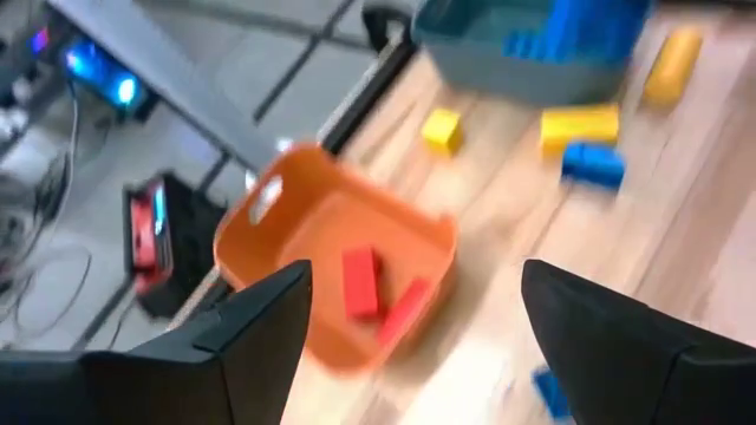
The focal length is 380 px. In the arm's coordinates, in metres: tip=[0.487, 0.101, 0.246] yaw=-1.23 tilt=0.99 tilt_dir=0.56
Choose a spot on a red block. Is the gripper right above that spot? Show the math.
Red block: at (360, 261)
Going straight down, the gripper lands at: (491, 404)
Error right in the image ≈ -0.093 m
Error up in the image ≈ 0.116 m
Image right, in the arm's axes = (cos(yaw), sin(yaw)) = (cos(-1.23), sin(-1.23)) = (0.334, -0.942)
Image up, in the arm's axes = (-sin(yaw), cos(yaw)) = (0.942, 0.334)
Move = error right · image right + error up · image up = -0.093 · (0.334, -0.942) + 0.116 · (0.942, 0.334) = (0.078, 0.126) m
Goal = tip + move = (0.487, 0.101) + (0.078, 0.126) = (0.565, 0.227) m
Length of the move = √(0.078² + 0.126²) = 0.148 m
Lined up (within 0.02 m)? 0.148 ≥ 0.02, so no
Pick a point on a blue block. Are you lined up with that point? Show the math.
Blue block: at (592, 161)
Going straight down, the gripper lands at: (491, 404)
Error right in the image ≈ 0.113 m
Error up in the image ≈ 0.167 m
Image right, in the arm's axes = (cos(yaw), sin(yaw)) = (cos(-1.23), sin(-1.23)) = (0.334, -0.942)
Image up, in the arm's axes = (-sin(yaw), cos(yaw)) = (0.942, 0.334)
Move = error right · image right + error up · image up = 0.113 · (0.334, -0.942) + 0.167 · (0.942, 0.334) = (0.195, -0.051) m
Goal = tip + move = (0.487, 0.101) + (0.195, -0.051) = (0.682, 0.050) m
Length of the move = √(0.195² + (-0.051)²) = 0.202 m
Lined up (within 0.02 m)? 0.202 ≥ 0.02, so no
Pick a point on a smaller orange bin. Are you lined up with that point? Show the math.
Smaller orange bin: at (332, 214)
Going straight down, the gripper lands at: (491, 404)
Error right in the image ≈ -0.136 m
Error up in the image ≈ 0.191 m
Image right, in the arm's axes = (cos(yaw), sin(yaw)) = (cos(-1.23), sin(-1.23)) = (0.334, -0.942)
Image up, in the arm's axes = (-sin(yaw), cos(yaw)) = (0.942, 0.334)
Move = error right · image right + error up · image up = -0.136 · (0.334, -0.942) + 0.191 · (0.942, 0.334) = (0.134, 0.192) m
Goal = tip + move = (0.487, 0.101) + (0.134, 0.192) = (0.621, 0.293) m
Length of the move = √(0.134² + 0.192²) = 0.234 m
Lined up (within 0.02 m)? 0.234 ≥ 0.02, so no
